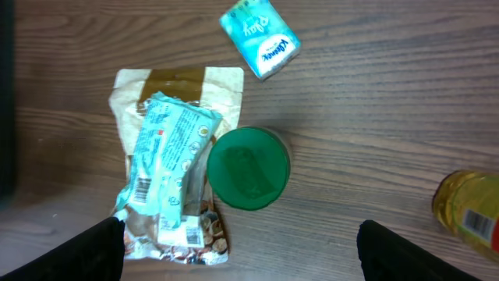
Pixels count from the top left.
1. Determine whether the green-lidded jar at (x=248, y=172) is narrower than 100 millimetres.
yes
2. camera to the teal packet at (x=263, y=38) distance pls
[millimeters] A rough figure will do. Reply in plain English.
Its depth is about 246 millimetres.
3. Depth reading at the bottle? [millimeters] A rough figure will do. Reply in plain English.
207 millimetres or so.
